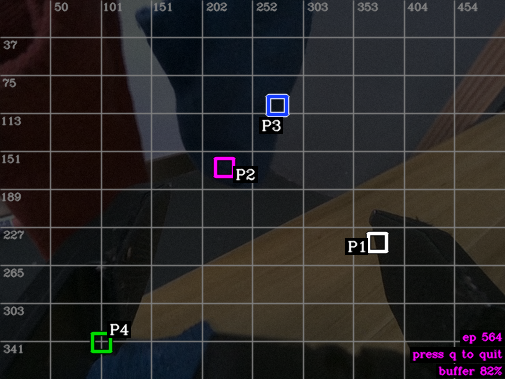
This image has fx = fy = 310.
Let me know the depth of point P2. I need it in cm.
From the viewpoint of this photo, point P2 is 19.2cm away.
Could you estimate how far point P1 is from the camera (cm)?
The range from the camera to point P1 is 10.7cm.
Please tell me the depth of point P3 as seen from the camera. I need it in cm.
By my estimate, point P3 is 15.1cm from the camera.
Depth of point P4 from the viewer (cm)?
Point P4 sits 6.9cm from the camera.
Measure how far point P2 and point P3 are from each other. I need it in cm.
The estimated distance from point P3 to point P2 is 5.7cm.
